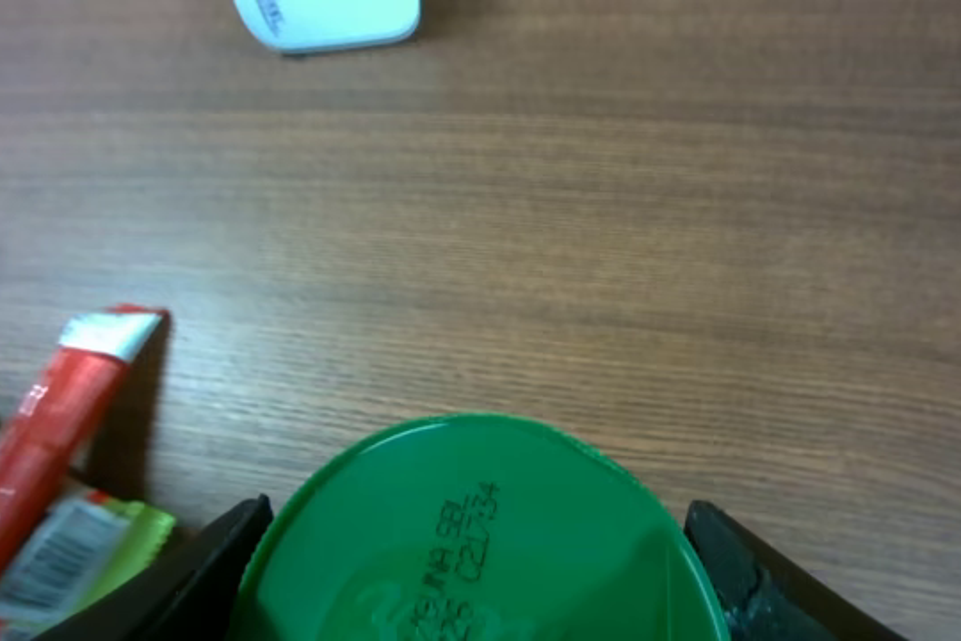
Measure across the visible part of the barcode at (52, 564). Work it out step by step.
Real span ≈ 2.4 cm
Opposite edges: (25, 544), (85, 589)
Span in the image = √((85 − 25)² + (589 − 544)²) = 75 px
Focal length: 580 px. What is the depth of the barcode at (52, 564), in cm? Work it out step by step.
Depth = focal length × real span / span in the image = 580 × 2.4 / 75 = 18.6 cm
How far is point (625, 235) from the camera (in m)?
0.234
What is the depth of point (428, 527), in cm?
8.1
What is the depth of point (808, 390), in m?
0.202
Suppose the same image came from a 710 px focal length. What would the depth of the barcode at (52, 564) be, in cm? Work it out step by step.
Depth = focal length × real span / span in the image = 710 × 2.4 / 75 = 22.7 cm
